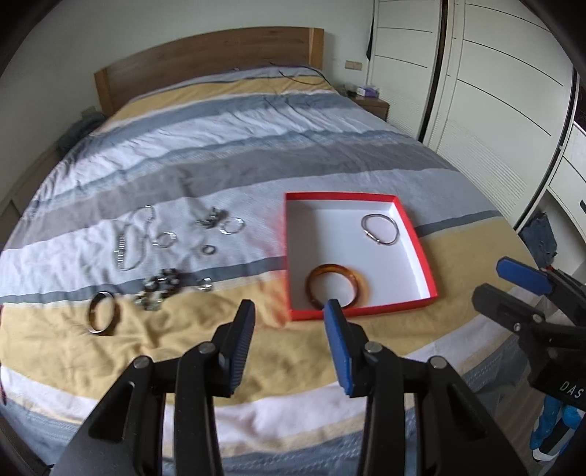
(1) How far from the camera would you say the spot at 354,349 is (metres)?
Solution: 0.078
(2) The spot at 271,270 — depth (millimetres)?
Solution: 321
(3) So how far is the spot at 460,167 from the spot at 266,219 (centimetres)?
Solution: 134.6
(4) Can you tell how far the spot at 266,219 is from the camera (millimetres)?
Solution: 383
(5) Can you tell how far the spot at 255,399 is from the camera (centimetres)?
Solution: 21.2
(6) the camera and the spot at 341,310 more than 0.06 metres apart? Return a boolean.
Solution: True
